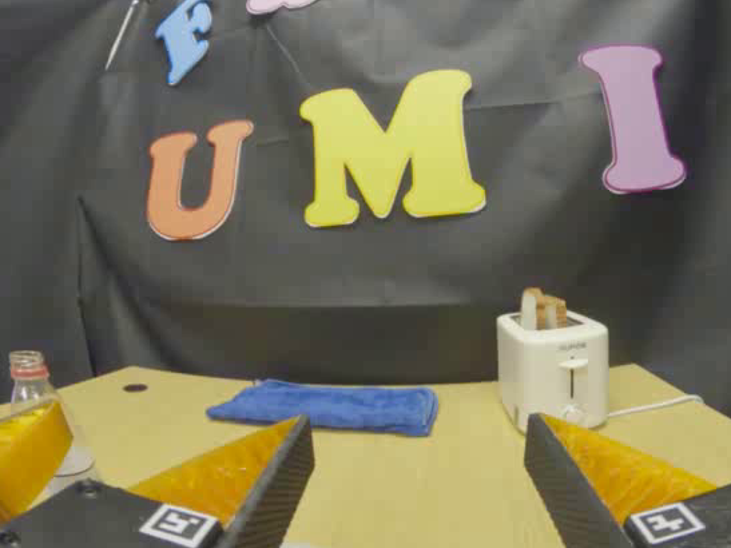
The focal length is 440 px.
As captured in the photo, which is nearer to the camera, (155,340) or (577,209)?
(577,209)

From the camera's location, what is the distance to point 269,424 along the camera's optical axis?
599 mm

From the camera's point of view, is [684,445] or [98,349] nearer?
[684,445]

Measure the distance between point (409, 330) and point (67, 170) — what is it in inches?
39.96

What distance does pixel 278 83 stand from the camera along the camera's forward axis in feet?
2.73

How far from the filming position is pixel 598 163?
1.937 ft

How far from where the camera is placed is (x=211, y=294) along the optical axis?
0.86 m

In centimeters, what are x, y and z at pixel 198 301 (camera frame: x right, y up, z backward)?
(-36.0, -7.2, -86.4)

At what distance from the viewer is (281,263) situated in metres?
0.81

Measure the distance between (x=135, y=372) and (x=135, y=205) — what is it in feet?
1.49

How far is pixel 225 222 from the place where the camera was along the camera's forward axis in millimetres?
858

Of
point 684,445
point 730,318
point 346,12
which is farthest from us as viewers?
point 346,12

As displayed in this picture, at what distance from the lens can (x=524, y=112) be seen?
2.097ft

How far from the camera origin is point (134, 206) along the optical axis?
0.94m

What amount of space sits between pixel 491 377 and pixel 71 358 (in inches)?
39.55

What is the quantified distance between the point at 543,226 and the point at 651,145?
0.25 m

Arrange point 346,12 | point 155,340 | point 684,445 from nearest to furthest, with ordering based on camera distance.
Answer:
point 684,445 < point 346,12 < point 155,340

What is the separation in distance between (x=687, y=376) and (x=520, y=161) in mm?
542

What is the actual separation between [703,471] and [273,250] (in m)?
0.80

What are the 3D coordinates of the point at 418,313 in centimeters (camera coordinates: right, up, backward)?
(9.1, -7.8, -72.8)

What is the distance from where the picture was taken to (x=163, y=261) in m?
0.90

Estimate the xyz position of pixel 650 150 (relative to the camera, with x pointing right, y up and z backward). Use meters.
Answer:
(0.458, 0.220, -0.547)

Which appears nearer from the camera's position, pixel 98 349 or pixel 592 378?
pixel 592 378
